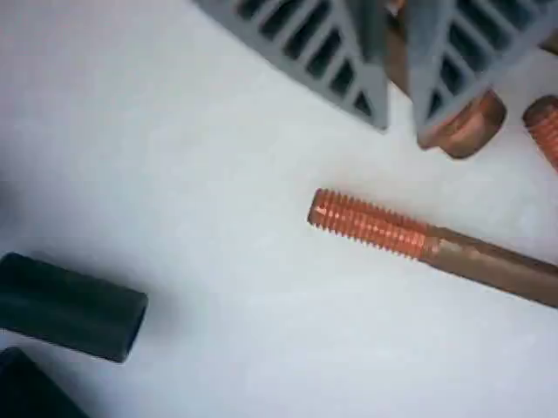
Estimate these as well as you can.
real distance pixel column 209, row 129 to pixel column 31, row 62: 9.2 cm.
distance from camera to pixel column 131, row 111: 19.1 cm.
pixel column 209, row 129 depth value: 19.0 cm.
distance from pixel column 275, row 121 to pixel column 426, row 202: 8.2 cm.
